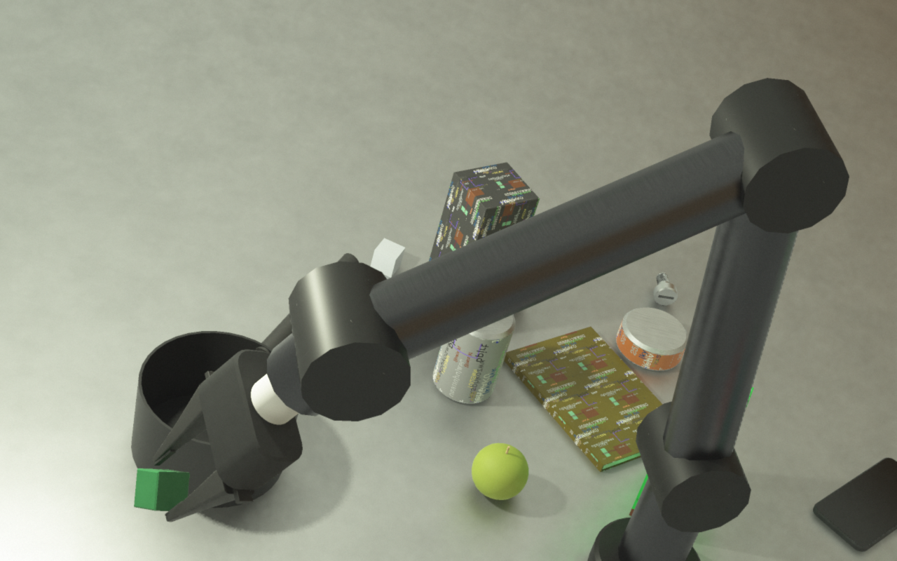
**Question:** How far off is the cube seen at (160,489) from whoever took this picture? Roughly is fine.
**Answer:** 1.6 meters

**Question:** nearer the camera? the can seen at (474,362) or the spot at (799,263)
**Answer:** The can seen at (474,362)

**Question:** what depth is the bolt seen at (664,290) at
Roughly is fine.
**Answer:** 2.2 meters

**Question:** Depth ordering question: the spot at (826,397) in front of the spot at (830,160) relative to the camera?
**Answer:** Nope

